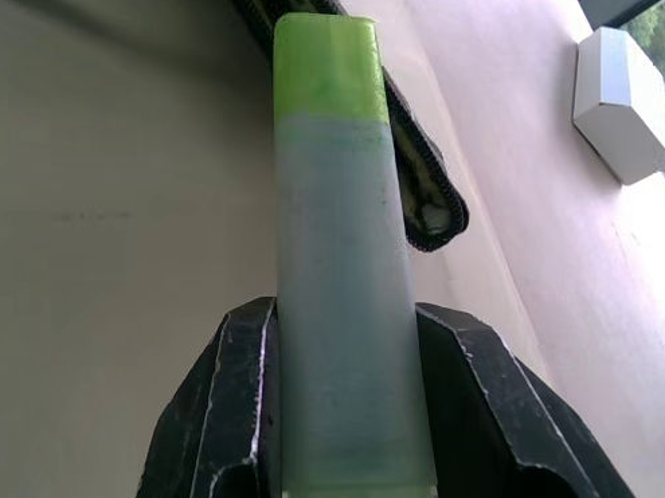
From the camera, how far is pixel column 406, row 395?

8.3cm.

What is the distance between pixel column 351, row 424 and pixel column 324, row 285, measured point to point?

2.3cm.

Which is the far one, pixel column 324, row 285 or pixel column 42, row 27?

Pixel column 42, row 27.

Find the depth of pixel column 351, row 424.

8.0cm.

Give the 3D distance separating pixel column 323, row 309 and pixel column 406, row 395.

1.9cm.

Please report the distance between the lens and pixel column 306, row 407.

8.1cm.

